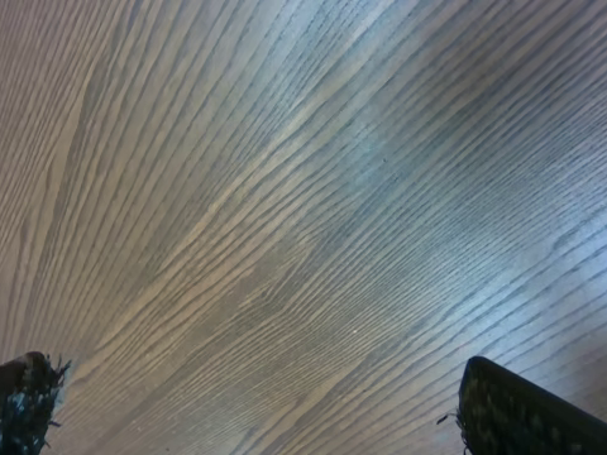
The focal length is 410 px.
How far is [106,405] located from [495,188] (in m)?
0.433

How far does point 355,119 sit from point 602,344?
21.1 cm

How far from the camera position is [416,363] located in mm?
315

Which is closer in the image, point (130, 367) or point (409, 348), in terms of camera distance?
point (409, 348)

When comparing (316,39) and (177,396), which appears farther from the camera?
(177,396)

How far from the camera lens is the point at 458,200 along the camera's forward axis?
25.6 cm

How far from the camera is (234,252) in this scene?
307 millimetres

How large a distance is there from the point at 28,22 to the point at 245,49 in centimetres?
16.0

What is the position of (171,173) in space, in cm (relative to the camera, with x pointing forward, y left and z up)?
(29.0, 9.6, 3.9)

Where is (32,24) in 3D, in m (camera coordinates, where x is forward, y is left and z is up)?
(0.263, 0.187, 0.140)

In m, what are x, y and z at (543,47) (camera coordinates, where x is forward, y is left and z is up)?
(0.215, -0.119, 0.090)

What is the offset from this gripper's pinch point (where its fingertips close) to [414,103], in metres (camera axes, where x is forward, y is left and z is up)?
(0.143, -0.071, 0.105)

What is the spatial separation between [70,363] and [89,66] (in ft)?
1.030

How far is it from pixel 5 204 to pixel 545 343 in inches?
17.24

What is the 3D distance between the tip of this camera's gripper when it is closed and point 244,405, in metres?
0.316

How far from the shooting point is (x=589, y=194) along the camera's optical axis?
0.240 meters

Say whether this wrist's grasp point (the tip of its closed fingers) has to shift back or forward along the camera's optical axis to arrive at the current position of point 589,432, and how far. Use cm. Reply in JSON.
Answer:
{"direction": "back", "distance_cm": 2.7}

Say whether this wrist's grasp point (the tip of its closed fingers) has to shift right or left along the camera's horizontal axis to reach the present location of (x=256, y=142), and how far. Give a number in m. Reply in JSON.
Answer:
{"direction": "left", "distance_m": 0.022}

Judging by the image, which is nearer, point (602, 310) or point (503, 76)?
point (503, 76)

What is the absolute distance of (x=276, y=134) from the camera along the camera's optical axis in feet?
0.859

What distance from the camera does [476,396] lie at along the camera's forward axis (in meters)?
0.094

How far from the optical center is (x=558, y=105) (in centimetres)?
22.5

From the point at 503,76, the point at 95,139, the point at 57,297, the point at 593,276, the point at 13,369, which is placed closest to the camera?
the point at 13,369

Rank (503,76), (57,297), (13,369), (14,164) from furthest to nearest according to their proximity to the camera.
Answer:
(57,297)
(14,164)
(503,76)
(13,369)

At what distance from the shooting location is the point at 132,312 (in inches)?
14.20

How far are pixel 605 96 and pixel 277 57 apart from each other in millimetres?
171

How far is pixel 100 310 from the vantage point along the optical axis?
0.369 m
